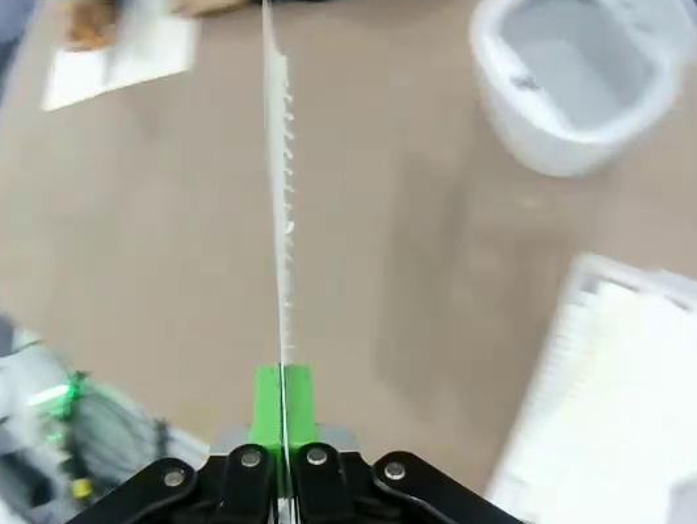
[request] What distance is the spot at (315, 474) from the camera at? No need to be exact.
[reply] 10 cm
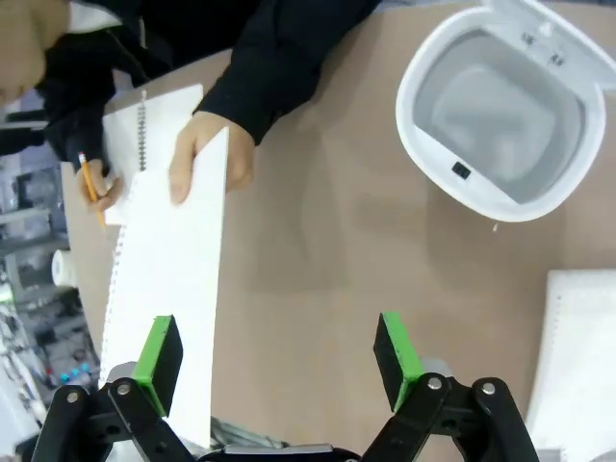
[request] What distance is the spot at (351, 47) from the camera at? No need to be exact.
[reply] 34 cm
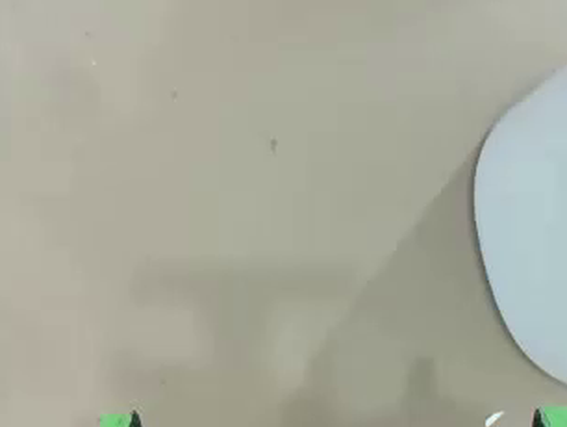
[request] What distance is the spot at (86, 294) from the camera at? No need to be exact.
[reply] 24 cm
